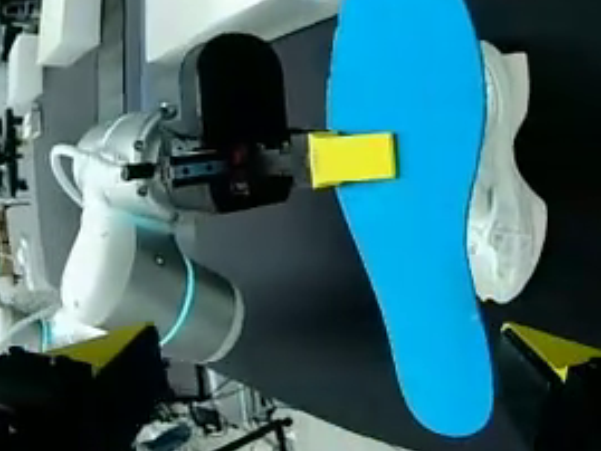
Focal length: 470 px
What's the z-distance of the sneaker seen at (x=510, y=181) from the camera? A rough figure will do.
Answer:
43 centimetres
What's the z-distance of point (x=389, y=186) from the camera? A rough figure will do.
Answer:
22 centimetres
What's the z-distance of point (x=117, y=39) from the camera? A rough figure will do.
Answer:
126 centimetres
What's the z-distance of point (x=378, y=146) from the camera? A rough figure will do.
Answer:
21 centimetres
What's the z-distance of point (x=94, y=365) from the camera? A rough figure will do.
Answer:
8 centimetres
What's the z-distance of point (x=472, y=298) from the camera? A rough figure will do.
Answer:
21 centimetres
